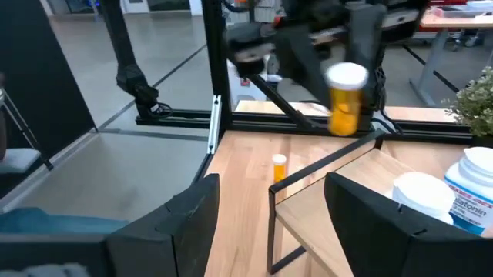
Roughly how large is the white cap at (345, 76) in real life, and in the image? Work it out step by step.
Real size ≈ 2.9 cm
Edges: (326, 76), (367, 76)
Size in the image = 367 - 326 = 41 px
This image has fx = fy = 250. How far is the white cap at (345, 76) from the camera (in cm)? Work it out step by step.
Depth = focal length · real size / size in the image = 250 · 2.9 / 41 = 17.7 cm
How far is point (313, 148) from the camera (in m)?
0.612
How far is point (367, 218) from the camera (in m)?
0.074
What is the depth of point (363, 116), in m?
0.608
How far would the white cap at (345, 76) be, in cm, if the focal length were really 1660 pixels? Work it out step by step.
Depth = focal length · real size / size in the image = 1660 · 2.9 / 41 = 117.4 cm
